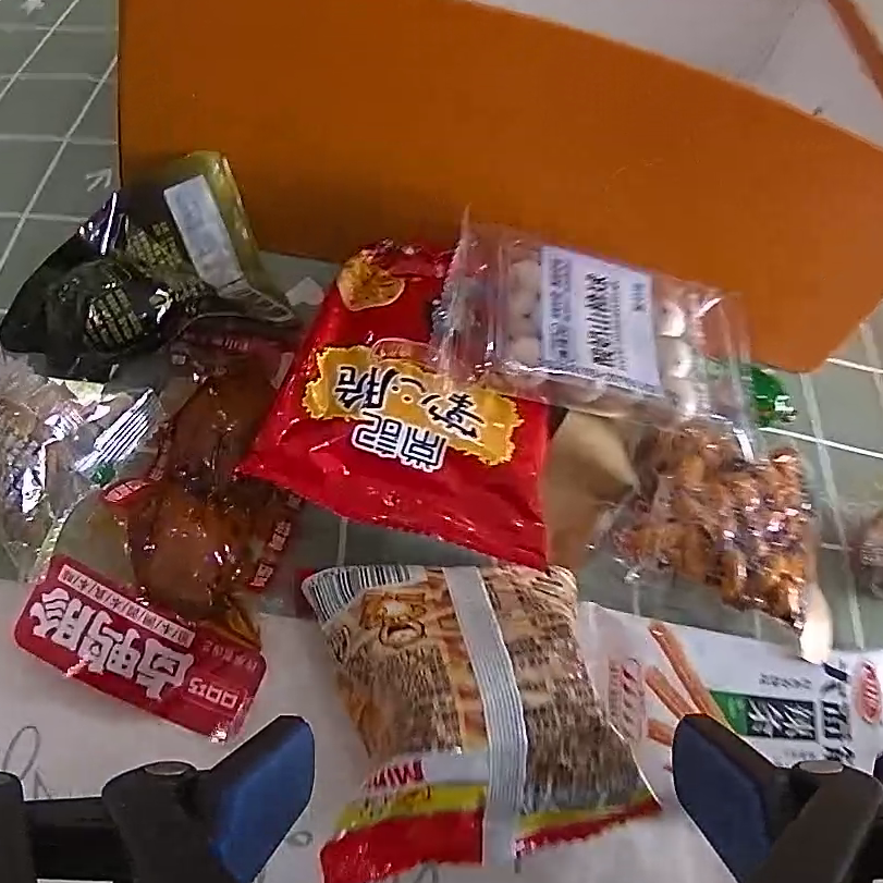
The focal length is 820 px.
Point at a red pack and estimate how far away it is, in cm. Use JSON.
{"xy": [365, 432], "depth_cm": 22.9}
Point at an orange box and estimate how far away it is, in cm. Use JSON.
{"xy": [401, 24], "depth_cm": 20.0}
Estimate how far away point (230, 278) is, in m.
0.270
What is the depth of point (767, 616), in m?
0.265
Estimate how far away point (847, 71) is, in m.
0.319
